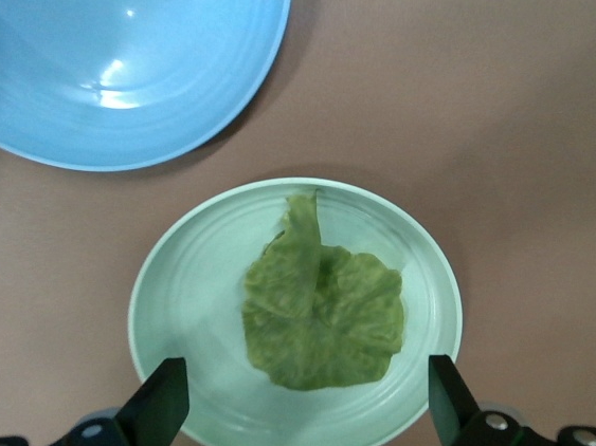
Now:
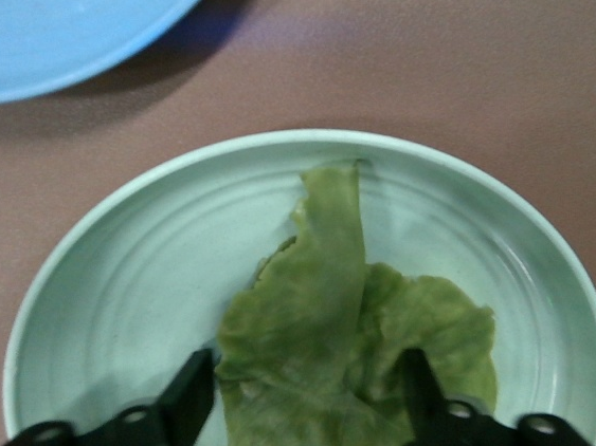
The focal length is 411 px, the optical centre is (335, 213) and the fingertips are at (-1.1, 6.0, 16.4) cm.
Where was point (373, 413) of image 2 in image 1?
[332, 333]
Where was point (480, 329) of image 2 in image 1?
[393, 282]
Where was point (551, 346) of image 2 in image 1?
[432, 291]
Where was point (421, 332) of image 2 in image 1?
[360, 285]
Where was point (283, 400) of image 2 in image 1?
[279, 325]
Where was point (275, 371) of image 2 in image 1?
[275, 304]
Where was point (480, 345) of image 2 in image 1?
[393, 291]
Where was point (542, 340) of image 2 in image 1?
[427, 288]
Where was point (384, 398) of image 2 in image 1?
[339, 324]
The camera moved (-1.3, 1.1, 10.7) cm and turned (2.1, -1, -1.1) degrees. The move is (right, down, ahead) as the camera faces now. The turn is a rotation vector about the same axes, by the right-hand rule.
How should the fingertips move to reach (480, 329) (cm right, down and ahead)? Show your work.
In image 1: (393, 282)
Lens distortion: small
With the camera's turn undone = (393, 282) rotated by (-2.1, 1, 1.1) degrees = (399, 299)
Parallax in x = 399 - 480 = -81 px
Pixels from centre = 399 - 335 = 64 px
Depth = (focal length × move right - pixels from centre × move ahead) / parallax = (411 × (-1.3) - 64 × 10.7) / (-81) = (-534.3 - 684.8) / (-81) = -1219.1 / (-81) = 15.1 cm
Right of the camera = (x - centre x) × depth / focal length = (480 - 335) × 15.1 / 411 = 5.3 cm
Down from the camera = (y - centre y) × depth / focal length = (329 - 213) × 15.1 / 411 = 4.3 cm
From the fingertips = (right, down, depth) - fingertips = (5.3, 4.3, 15.1) - (-1.1, 6.0, 16.4) = (6.4, -1.7, -1.3) cm
Between the fingers? no
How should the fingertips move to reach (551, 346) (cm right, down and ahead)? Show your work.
In image 1: (432, 291)
Lens distortion: small
With the camera's turn undone = (432, 291) rotated by (-2.1, 1, 1.1) degrees = (439, 309)
Parallax in x = 439 - 551 = -112 px
Pixels from centre = 439 - 335 = 104 px
Depth = (focal length × move right - pixels from centre × move ahead) / parallax = (411 × (-1.3) - 104 × 10.7) / (-112) = (-534.3 - 1112.8) / (-112) = -1647.1 / (-112) = 14.7 cm
Right of the camera = (x - centre x) × depth / focal length = (551 - 335) × 14.7 / 411 = 7.7 cm
Down from the camera = (y - centre y) × depth / focal length = (346 - 213) × 14.7 / 411 = 4.8 cm
From the fingertips = (right, down, depth) - fingertips = (7.7, 4.8, 14.7) - (-1.1, 6.0, 16.4) = (8.8, -1.2, -1.7) cm
Between the fingers? no
